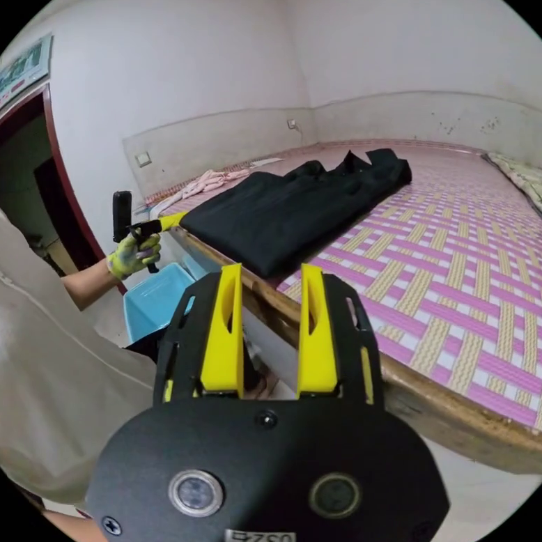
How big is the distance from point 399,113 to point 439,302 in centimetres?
211.1

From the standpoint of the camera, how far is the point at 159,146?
123.7 cm

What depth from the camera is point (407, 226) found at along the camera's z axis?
0.798 feet

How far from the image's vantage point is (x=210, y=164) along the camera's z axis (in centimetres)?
154.8

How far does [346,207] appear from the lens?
0.280 metres

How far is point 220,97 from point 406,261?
6.574 feet

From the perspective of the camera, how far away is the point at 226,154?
1598mm

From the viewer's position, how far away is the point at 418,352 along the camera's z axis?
0.361 feet

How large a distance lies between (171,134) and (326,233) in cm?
169.5

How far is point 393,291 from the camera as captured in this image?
0.161m

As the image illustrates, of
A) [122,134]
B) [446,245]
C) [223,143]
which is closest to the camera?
[446,245]

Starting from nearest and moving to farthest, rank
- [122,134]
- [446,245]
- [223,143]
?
[446,245] → [122,134] → [223,143]

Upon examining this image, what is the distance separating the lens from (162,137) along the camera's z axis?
1.222 metres

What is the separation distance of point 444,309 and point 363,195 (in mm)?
249

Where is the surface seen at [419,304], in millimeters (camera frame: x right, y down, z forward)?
(128, 29, 142)

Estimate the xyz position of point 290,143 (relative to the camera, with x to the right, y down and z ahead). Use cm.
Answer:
(22.2, -141.1, 193.0)

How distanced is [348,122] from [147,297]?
8.426 feet

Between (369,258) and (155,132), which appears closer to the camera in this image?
(369,258)

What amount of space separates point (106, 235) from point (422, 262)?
6.017ft

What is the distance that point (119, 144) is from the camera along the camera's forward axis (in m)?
1.040

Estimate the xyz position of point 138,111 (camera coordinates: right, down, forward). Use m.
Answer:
(-1.030, -1.226, 1.007)

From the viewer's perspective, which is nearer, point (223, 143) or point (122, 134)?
point (122, 134)

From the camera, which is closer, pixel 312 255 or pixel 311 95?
pixel 312 255
